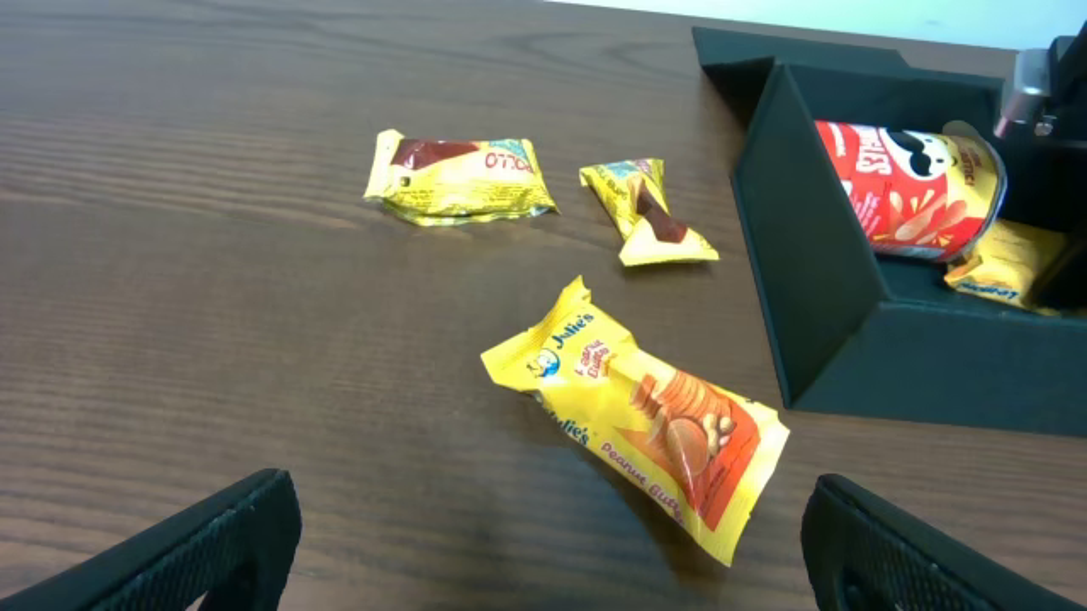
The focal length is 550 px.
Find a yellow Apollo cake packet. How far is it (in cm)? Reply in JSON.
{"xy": [444, 180], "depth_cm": 29.9}
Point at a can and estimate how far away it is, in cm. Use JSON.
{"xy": [923, 179], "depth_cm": 27.1}
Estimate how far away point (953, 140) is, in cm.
28.4
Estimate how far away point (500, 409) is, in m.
0.243
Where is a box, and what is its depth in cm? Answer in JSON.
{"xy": [895, 348], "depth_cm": 21.0}
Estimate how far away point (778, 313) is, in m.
0.277
